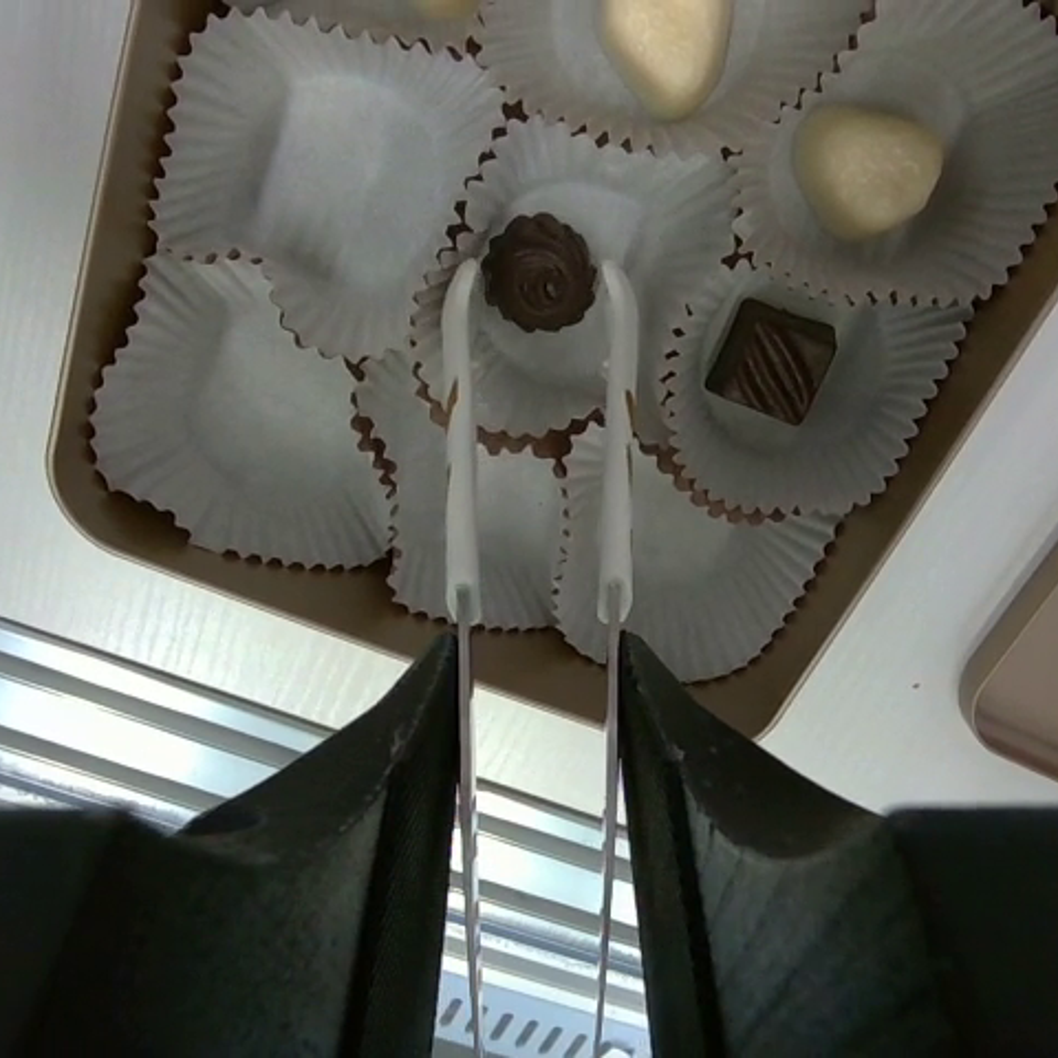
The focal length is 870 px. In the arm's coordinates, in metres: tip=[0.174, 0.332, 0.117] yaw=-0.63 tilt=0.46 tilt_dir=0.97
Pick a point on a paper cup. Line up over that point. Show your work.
Paper cup: at (986, 71)
Going straight down, the gripper lands at: (545, 490)
Offset right in the image ≈ 0.098 m
Offset up in the image ≈ 0.096 m
Image right, in the arm's axes = (cos(yaw), sin(yaw)) = (cos(-0.63), sin(-0.63)) = (0.808, -0.589)
Image up, in the arm's axes = (-sin(yaw), cos(yaw)) = (0.589, 0.808)
Move = offset right × image right + offset up × image up = 0.098 × (0.808, -0.589) + 0.096 × (0.589, 0.808) = (0.136, 0.020) m
Goal = tip + move = (0.174, 0.332) + (0.136, 0.020) = (0.310, 0.352) m
Length of the move = √(0.136² + 0.020²) = 0.137 m
Lined up before the move (within 0.02 m)? 0.137 ≥ 0.02, so no
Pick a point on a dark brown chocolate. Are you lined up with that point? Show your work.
Dark brown chocolate: at (541, 276)
Going straight down, the gripper lands at: (545, 490)
Offset right in the image ≈ -0.001 m
Offset up in the image ≈ 0.052 m
Image right, in the arm's axes = (cos(yaw), sin(yaw)) = (cos(-0.63), sin(-0.63)) = (0.808, -0.589)
Image up, in the arm's axes = (-sin(yaw), cos(yaw)) = (0.589, 0.808)
Move = offset right × image right + offset up × image up = -0.001 × (0.808, -0.589) + 0.052 × (0.589, 0.808) = (0.030, 0.043) m
Goal = tip + move = (0.174, 0.332) + (0.030, 0.043) = (0.204, 0.375) m
Length of the move = √(0.030² + 0.043²) = 0.052 m
Lined up (within 0.02 m)? 0.052 ≥ 0.02, so no
